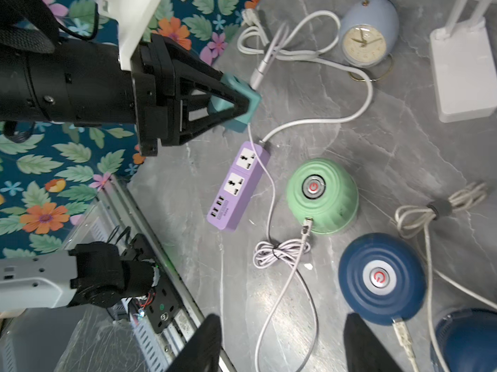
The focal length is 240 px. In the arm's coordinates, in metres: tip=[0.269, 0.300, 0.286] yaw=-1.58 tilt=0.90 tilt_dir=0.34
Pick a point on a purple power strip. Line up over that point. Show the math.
Purple power strip: at (230, 202)
Spot straight below the gripper: (354, 301)
Gap right in the picture ~ -0.194 m
Gap up in the picture ~ 0.149 m
Picture right, in the arm's axes = (cos(yaw), sin(yaw)) = (cos(-1.58), sin(-1.58)) = (-0.009, -1.000)
Picture up, in the arm's axes = (-sin(yaw), cos(yaw)) = (1.000, -0.009)
Move = gap right * picture right + gap up * picture up = -0.194 * (-0.009, -1.000) + 0.149 * (1.000, -0.009) = (0.151, 0.193) m
New position = tip + move = (0.269, 0.300) + (0.151, 0.193) = (0.420, 0.493) m
Distance to move = sqrt(0.151**2 + 0.193**2) = 0.245 m
Lined up before the move (within 0.02 m)? 0.245 >= 0.02, so no
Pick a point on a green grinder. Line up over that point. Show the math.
Green grinder: at (321, 192)
Spot straight below the gripper: (354, 301)
Gap right in the picture ~ -0.012 m
Gap up in the picture ~ 0.112 m
Picture right, in the arm's axes = (cos(yaw), sin(yaw)) = (cos(-1.58), sin(-1.58)) = (-0.009, -1.000)
Picture up, in the arm's axes = (-sin(yaw), cos(yaw)) = (1.000, -0.009)
Move = gap right * picture right + gap up * picture up = -0.012 * (-0.009, -1.000) + 0.112 * (1.000, -0.009) = (0.112, 0.011) m
New position = tip + move = (0.269, 0.300) + (0.112, 0.011) = (0.381, 0.311) m
Distance to move = sqrt(0.112**2 + 0.011**2) = 0.113 m
Lined up before the move (within 0.02 m)? 0.113 >= 0.02, so no
